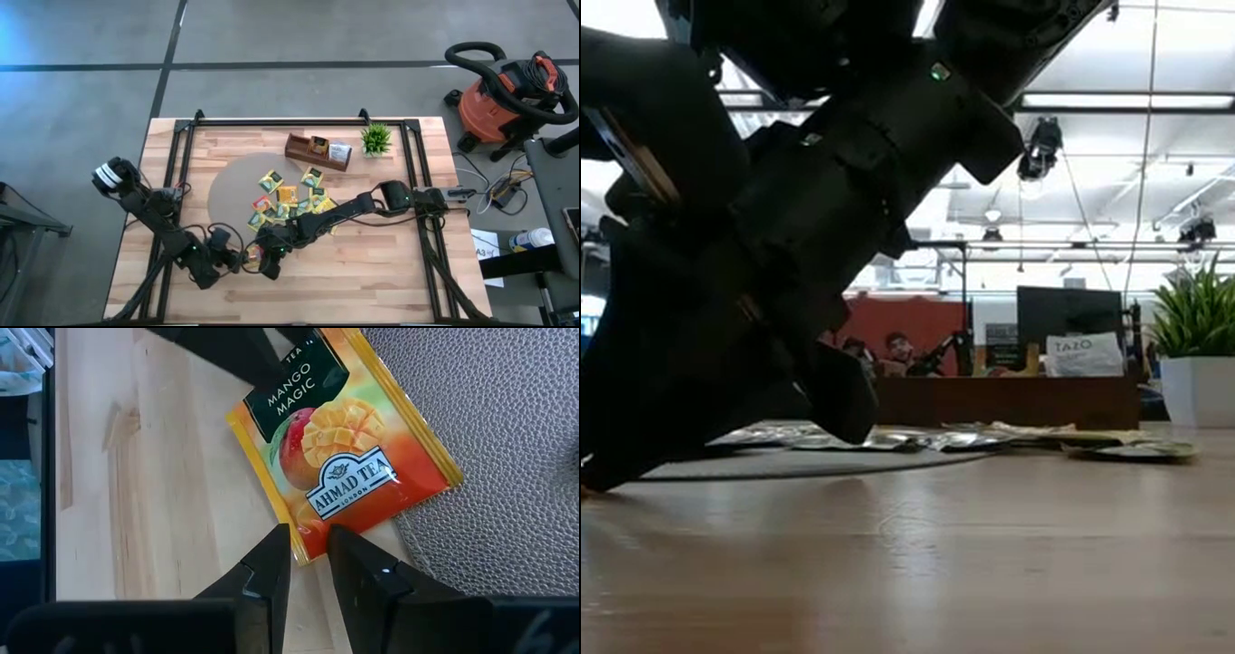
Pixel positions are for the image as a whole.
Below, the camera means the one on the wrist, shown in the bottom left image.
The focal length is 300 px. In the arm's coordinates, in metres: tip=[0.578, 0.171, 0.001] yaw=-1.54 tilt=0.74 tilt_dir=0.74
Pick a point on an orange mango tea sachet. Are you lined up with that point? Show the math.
Orange mango tea sachet: pixel (348, 455)
Going straight down, the gripper lands at: (316, 541)
Error right in the picture: about 0.016 m
Error up in the picture: about 0.029 m
Picture right, in the arm's axes = (cos(yaw), sin(yaw)) = (cos(-1.54), sin(-1.54)) = (0.031, -1.000)
Picture up, in the arm's axes = (-sin(yaw), cos(yaw)) = (1.000, 0.031)
Move = error right * picture right + error up * picture up = 0.016 * (0.031, -1.000) + 0.029 * (1.000, 0.031) = (0.029, -0.015) m
Goal = tip + move = (0.578, 0.171) + (0.029, -0.015) = (0.607, 0.156) m
Distance to move = sqrt(0.029^2 + (-0.015)^2) = 0.033 m
Lined up (within 0.02 m)? 0.033 >= 0.02, so no
